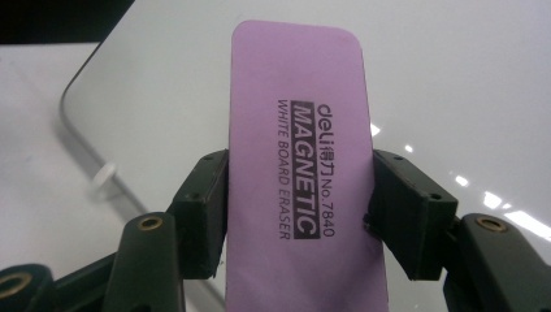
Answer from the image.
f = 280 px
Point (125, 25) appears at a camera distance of 0.277 meters.
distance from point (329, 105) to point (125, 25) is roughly 0.269 meters
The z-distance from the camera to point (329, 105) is 0.099 meters.
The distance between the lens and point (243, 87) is 0.099 meters.
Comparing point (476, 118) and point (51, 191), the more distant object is point (51, 191).
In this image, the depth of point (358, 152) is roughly 0.096 meters.
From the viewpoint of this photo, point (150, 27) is 0.265 meters away.
